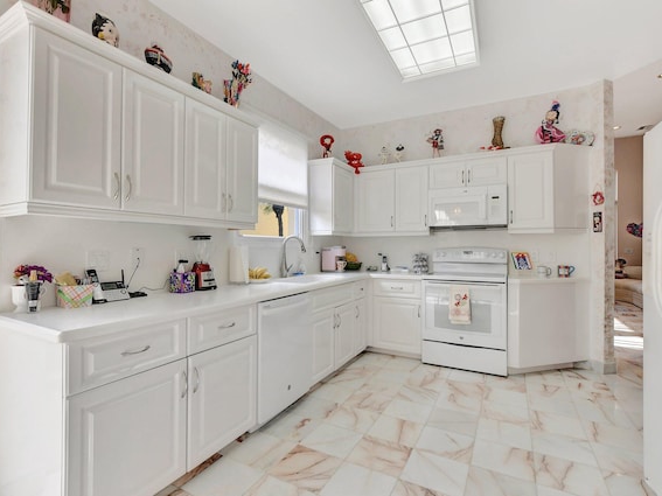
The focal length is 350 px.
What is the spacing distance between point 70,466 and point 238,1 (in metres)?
2.62

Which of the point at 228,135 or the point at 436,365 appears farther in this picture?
the point at 436,365

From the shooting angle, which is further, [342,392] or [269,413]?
[342,392]

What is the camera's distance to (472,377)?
133 inches

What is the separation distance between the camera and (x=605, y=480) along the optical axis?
6.26 ft

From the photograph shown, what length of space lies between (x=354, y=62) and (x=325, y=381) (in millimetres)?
2831

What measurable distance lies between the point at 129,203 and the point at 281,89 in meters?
2.31

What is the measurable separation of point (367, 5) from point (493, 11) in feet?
2.89

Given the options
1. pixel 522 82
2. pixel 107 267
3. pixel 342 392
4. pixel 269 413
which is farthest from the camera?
pixel 522 82

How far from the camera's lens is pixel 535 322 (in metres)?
3.43

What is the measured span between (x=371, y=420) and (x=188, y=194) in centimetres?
197

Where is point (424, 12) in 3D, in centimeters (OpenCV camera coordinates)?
(60, -154, 232)

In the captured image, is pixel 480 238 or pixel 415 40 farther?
pixel 480 238

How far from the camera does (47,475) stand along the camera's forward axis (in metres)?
1.29

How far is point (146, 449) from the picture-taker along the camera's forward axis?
4.98ft

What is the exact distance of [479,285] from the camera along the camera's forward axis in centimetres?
346

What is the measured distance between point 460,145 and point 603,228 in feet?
5.43

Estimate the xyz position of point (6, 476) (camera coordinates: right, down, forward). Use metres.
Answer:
(-1.42, 1.00, 1.48)

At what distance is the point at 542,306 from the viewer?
11.3 feet

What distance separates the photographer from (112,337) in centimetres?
138

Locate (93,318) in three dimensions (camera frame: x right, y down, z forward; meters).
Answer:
(-1.01, 0.30, 1.44)

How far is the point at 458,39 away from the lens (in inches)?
106

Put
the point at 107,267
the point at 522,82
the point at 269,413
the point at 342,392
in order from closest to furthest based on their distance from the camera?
the point at 107,267
the point at 269,413
the point at 342,392
the point at 522,82
